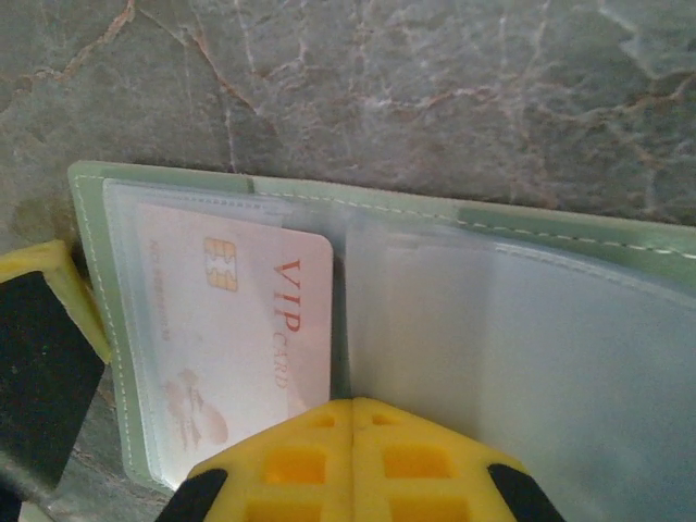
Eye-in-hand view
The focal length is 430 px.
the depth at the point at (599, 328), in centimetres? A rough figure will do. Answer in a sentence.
The point at (599, 328) appears at a camera distance of 7 centimetres.

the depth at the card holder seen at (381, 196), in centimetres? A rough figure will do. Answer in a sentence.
The card holder seen at (381, 196) appears at a camera distance of 8 centimetres.

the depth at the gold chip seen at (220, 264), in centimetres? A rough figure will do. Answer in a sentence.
The gold chip seen at (220, 264) appears at a camera distance of 10 centimetres.

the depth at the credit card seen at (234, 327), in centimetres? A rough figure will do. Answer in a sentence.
The credit card seen at (234, 327) appears at a camera distance of 10 centimetres.

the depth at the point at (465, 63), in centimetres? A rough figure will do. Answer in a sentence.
The point at (465, 63) appears at a camera distance of 7 centimetres.

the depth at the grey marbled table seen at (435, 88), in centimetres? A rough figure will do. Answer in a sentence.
The grey marbled table seen at (435, 88) appears at a camera distance of 7 centimetres.

